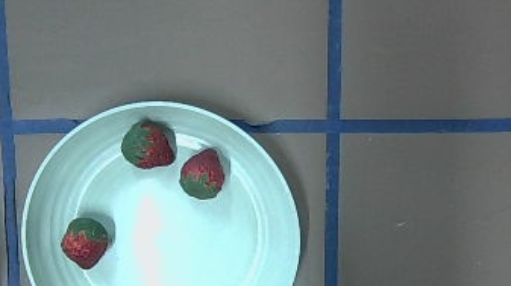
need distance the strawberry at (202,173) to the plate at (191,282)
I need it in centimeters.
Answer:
8.8
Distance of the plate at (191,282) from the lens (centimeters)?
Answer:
52.8
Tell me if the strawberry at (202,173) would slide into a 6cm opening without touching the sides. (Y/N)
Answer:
Y
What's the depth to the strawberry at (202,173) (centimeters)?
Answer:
49.2
